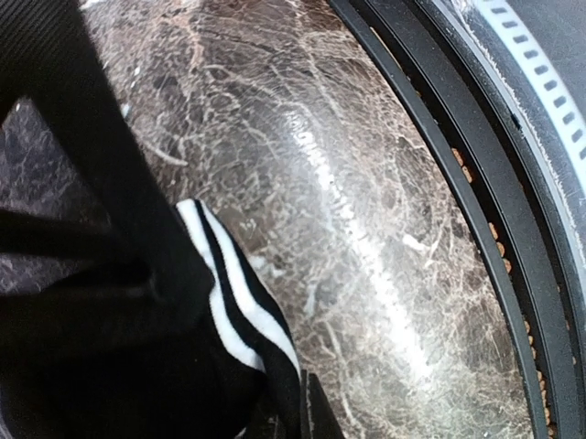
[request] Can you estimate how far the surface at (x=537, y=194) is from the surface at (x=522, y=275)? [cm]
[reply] ~4.1cm
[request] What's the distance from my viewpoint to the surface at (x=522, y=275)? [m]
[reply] ~0.111m
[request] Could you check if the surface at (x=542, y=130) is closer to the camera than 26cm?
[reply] yes
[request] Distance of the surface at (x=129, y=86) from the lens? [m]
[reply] ~0.108m
